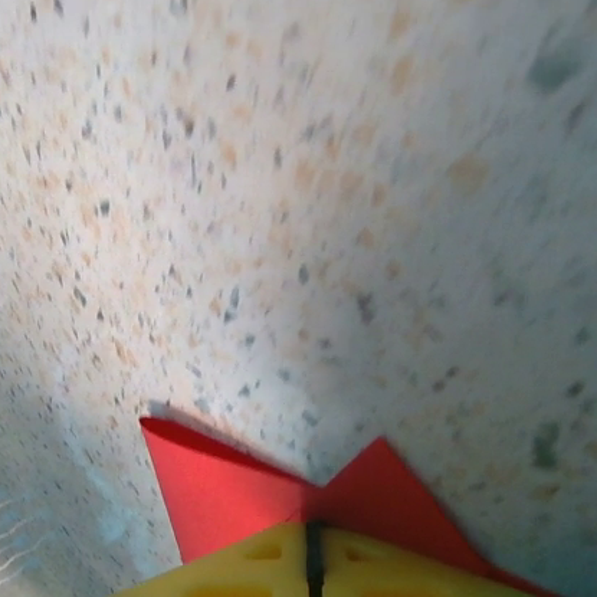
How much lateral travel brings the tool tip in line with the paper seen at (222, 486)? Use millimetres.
From here, 18 millimetres left.
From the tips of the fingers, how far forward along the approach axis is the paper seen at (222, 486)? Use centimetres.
1.5 centimetres ahead.
